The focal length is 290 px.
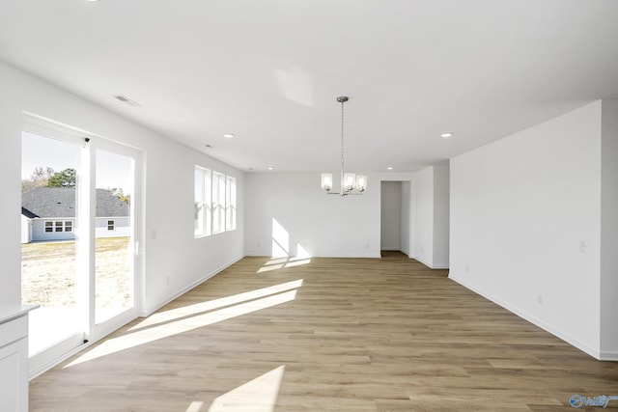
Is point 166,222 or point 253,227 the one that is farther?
point 253,227

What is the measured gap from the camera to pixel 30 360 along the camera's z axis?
244cm

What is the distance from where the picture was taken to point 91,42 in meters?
1.88

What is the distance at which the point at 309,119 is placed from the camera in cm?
346

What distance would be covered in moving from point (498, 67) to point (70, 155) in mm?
3908

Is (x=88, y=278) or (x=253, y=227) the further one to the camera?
(x=253, y=227)

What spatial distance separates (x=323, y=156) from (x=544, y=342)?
4388 mm

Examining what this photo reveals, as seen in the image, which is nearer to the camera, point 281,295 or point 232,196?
point 281,295

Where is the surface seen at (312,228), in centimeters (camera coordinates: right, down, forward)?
(10, 66, 875)

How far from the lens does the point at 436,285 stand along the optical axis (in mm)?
5605

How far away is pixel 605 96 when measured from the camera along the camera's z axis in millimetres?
2736

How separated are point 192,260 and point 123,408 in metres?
3.34

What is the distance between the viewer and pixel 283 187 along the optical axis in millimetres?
8797

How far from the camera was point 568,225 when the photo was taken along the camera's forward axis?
322cm

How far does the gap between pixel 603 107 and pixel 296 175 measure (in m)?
6.78

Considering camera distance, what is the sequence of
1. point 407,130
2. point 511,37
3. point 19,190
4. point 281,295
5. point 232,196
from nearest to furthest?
1. point 511,37
2. point 19,190
3. point 407,130
4. point 281,295
5. point 232,196

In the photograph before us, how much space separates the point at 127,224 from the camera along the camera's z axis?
3729mm

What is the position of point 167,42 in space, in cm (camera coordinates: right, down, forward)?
(-90, -104, 187)

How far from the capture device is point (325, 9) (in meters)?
1.55

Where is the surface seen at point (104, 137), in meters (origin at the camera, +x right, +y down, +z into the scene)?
(-2.26, -0.76, 3.23)

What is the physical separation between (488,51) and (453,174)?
4.46 meters

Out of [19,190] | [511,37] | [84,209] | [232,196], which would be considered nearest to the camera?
[511,37]

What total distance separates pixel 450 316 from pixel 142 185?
4.51 m
